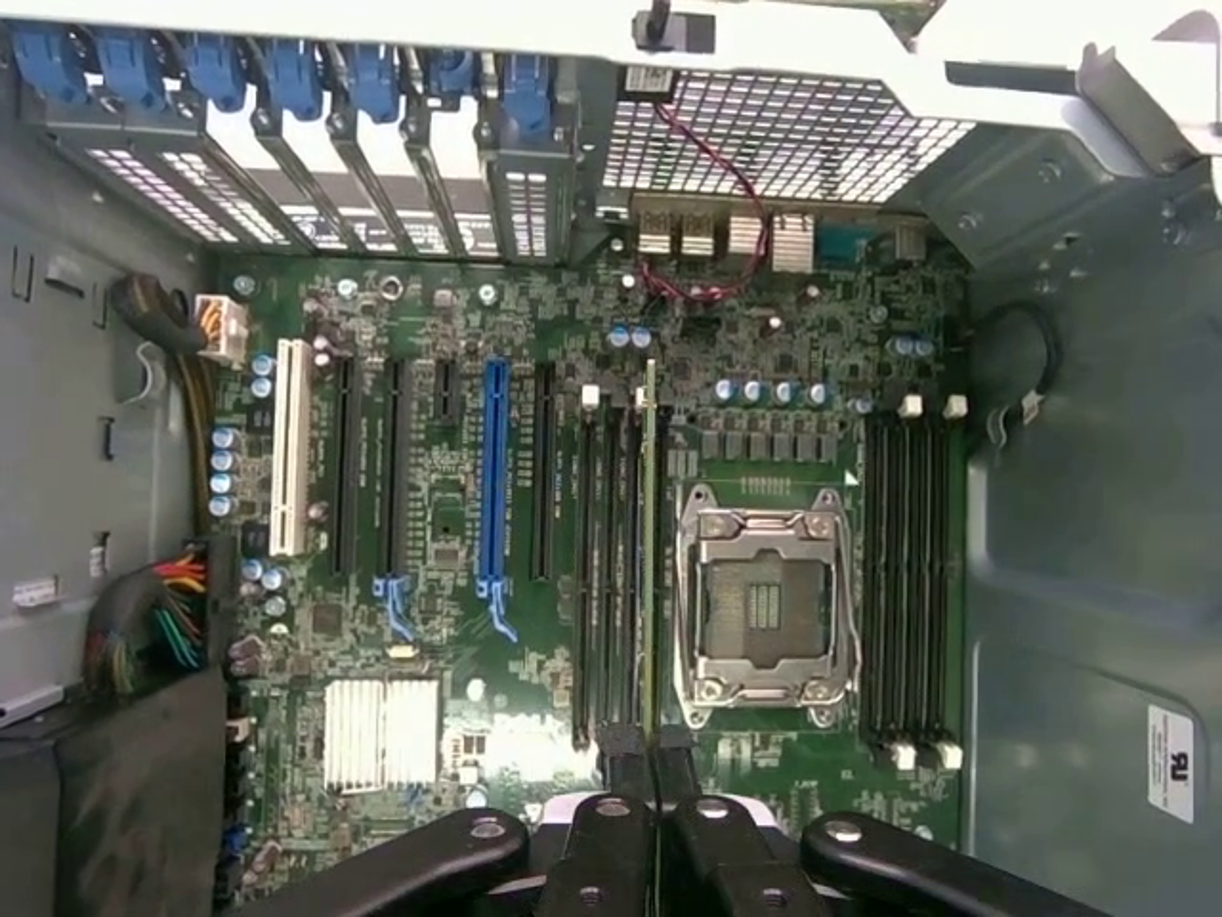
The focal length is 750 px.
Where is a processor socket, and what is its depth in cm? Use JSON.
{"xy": [766, 629], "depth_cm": 32.4}
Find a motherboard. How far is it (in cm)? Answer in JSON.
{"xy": [541, 505], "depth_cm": 31.9}
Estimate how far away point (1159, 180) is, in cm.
20.2
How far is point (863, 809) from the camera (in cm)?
32.8
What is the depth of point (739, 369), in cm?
32.9
